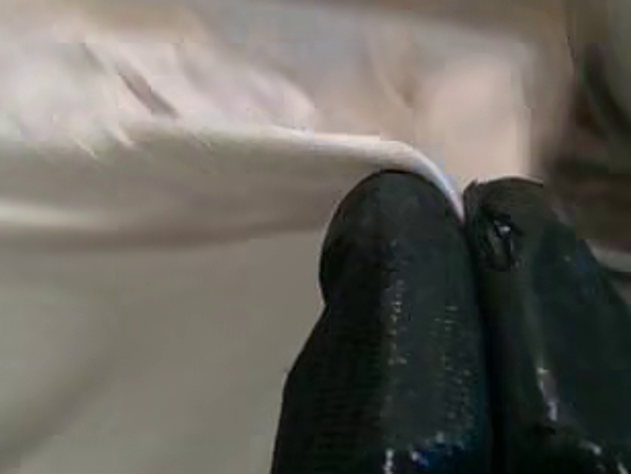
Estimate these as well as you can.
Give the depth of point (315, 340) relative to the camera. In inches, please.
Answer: Approximately 2.8in
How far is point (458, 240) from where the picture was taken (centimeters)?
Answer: Approximately 8.0cm
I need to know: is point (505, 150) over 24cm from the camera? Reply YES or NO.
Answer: YES
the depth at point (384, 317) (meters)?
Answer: Approximately 0.066m
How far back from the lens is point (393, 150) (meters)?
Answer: Approximately 0.095m
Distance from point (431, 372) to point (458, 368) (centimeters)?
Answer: Approximately 0.3cm
